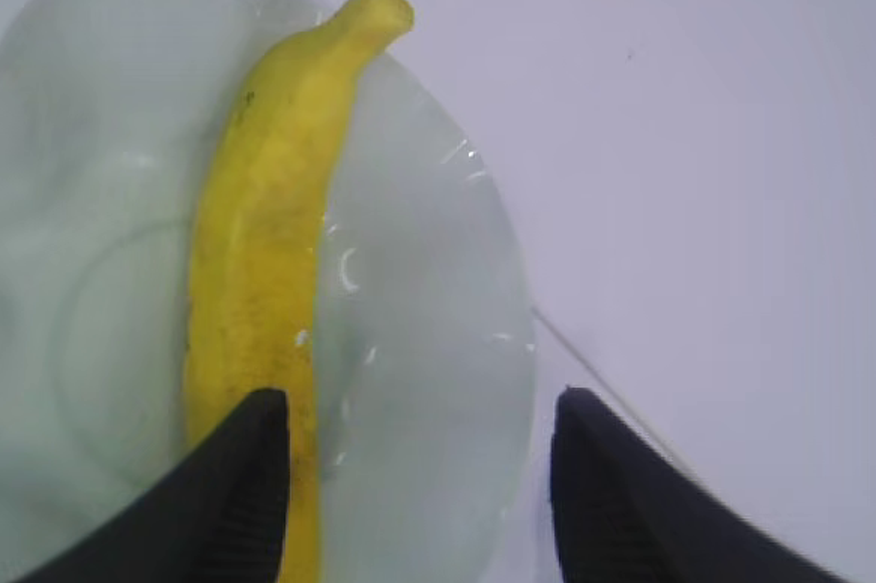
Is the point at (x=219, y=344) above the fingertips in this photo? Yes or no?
Yes.
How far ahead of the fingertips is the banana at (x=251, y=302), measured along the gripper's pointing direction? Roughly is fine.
About 10 cm along the axis.
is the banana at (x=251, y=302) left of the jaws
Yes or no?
Yes.
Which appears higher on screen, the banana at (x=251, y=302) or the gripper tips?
The banana at (x=251, y=302) is higher in the frame.
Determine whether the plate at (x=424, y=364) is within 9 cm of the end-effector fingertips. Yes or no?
No.
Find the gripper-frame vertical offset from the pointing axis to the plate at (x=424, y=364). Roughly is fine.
It's 7 cm down in the gripper's frame.
